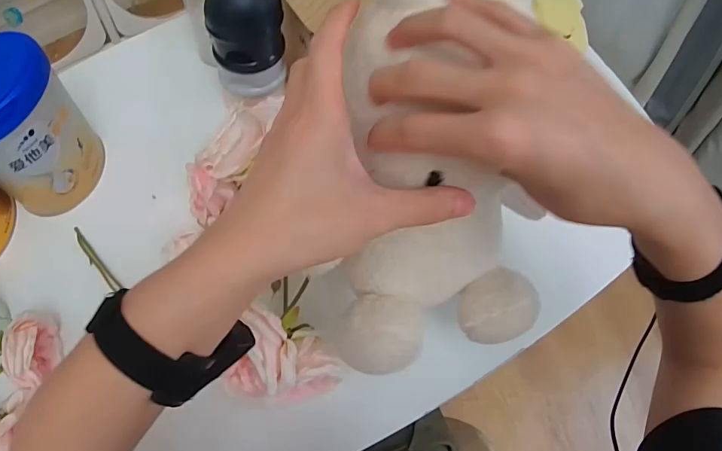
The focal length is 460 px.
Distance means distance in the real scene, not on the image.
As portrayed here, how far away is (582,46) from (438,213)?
1.147 feet

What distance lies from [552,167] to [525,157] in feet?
0.045

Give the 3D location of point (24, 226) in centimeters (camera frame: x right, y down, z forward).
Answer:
(-39.2, -0.3, 44.0)

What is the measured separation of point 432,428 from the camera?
588 millimetres

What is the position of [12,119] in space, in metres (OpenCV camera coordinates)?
(-0.292, -0.097, 0.306)

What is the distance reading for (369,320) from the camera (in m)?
0.320

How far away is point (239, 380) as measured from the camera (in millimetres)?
340

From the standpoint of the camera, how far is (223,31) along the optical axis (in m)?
0.399

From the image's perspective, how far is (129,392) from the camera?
0.192 meters

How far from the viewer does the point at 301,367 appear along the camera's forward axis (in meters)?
0.355

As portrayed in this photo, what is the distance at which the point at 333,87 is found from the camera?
0.757ft

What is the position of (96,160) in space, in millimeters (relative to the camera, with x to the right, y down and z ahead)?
(-293, -77, 454)

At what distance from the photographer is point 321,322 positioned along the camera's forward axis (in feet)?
1.314

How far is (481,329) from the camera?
0.355 m
